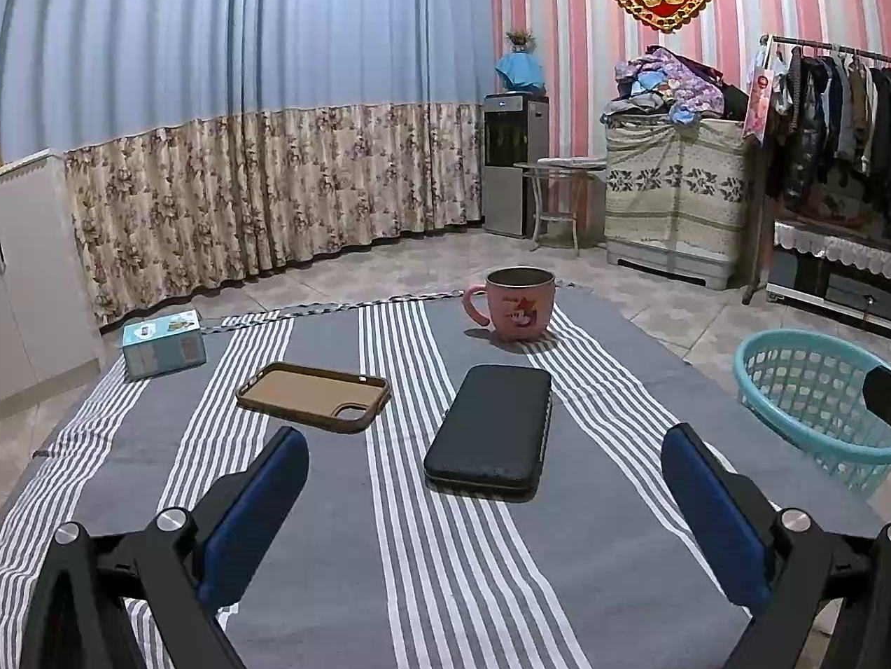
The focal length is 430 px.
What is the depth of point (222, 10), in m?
1.60
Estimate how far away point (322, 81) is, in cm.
222.1
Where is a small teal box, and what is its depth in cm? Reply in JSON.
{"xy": [163, 344], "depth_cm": 40.8}
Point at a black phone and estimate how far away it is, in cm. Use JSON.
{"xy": [490, 429], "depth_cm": 32.5}
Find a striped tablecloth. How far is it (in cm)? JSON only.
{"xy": [413, 599], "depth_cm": 19.7}
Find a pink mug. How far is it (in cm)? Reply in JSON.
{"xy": [518, 303], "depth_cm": 47.0}
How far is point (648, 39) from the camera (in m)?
2.22
